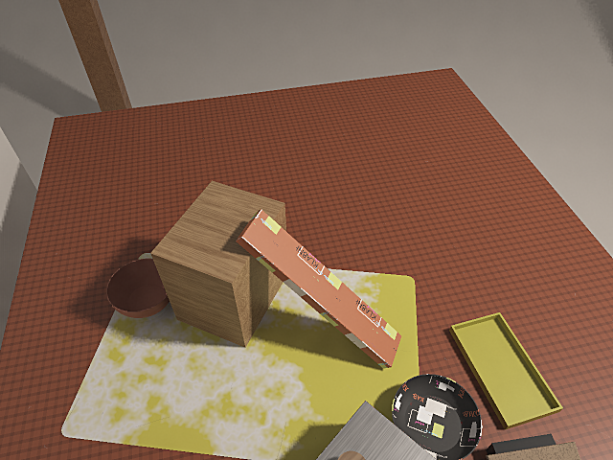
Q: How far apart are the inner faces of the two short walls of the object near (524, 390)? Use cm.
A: About 13.4 centimetres.
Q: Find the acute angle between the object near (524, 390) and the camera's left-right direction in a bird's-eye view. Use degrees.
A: About 74 degrees.
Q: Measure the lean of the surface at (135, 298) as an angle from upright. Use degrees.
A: About 89 degrees.
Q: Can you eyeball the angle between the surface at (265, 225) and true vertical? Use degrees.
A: About 50 degrees.
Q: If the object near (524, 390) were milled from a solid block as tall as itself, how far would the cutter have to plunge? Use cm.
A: About 1.0 centimetres.
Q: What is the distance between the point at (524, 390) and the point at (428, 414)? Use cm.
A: About 12.9 centimetres.
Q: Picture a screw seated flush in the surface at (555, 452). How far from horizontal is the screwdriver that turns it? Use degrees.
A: About 71 degrees.
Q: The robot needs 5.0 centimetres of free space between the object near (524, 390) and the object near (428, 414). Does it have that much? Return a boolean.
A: False
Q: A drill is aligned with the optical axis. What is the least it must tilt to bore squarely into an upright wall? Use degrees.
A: About 48 degrees.
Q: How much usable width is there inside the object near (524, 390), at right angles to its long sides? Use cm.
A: About 6.9 centimetres.
